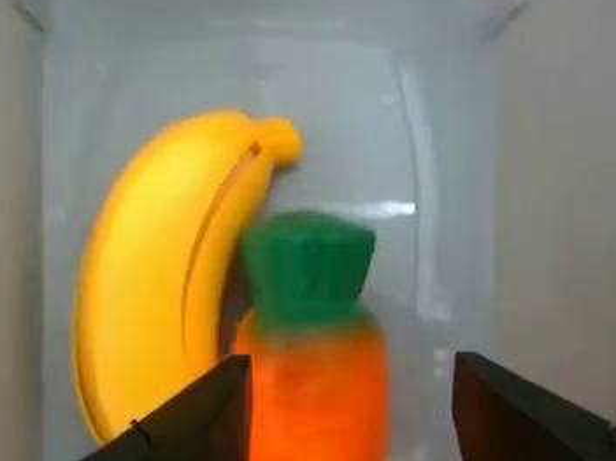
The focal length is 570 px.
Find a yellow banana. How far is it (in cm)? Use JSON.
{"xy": [153, 277], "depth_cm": 12.3}
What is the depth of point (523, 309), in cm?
14.8
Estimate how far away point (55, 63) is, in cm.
14.2
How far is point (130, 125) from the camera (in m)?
0.143
